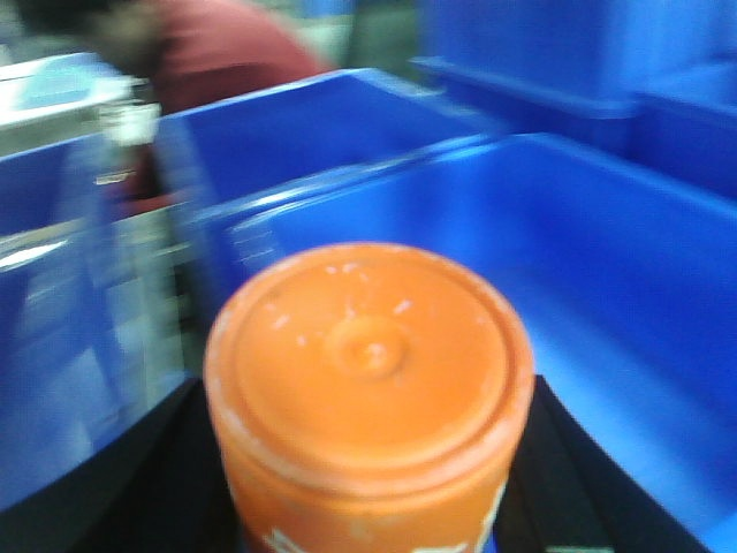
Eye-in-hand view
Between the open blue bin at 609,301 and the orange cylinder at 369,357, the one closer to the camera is the orange cylinder.
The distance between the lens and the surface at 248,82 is 98cm.
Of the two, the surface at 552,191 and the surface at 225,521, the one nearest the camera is the surface at 225,521.
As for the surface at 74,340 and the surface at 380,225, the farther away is the surface at 380,225.
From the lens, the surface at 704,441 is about 43cm away.
